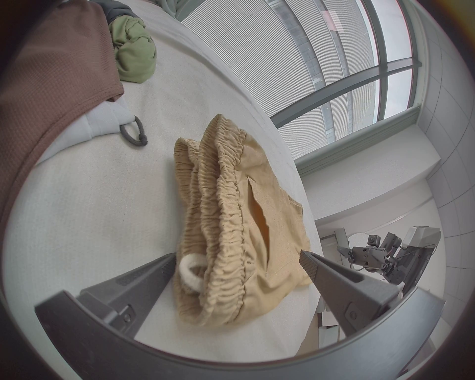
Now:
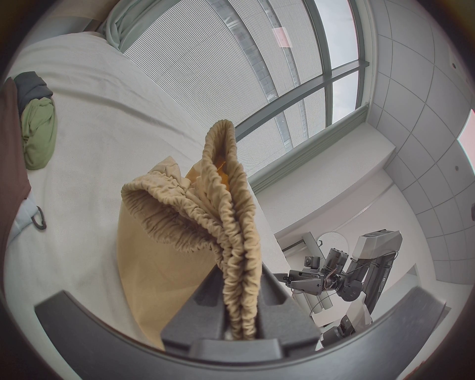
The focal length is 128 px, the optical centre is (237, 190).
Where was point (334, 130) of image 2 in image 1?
[382, 128]
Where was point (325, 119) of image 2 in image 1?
[376, 112]
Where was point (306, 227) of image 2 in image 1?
[340, 223]
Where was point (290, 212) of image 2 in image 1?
[329, 203]
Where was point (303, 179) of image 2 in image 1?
[347, 172]
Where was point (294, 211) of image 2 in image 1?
[333, 203]
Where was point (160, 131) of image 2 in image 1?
[237, 95]
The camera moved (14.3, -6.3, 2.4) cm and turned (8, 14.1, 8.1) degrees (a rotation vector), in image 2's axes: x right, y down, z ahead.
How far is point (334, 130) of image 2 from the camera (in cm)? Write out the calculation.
Match in image 1: (382, 128)
Lens distortion: too large to triangulate
Depth ≈ 163.8 cm
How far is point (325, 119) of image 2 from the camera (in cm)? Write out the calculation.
Match in image 1: (376, 112)
Lens distortion: too large to triangulate
Depth ≈ 162.0 cm
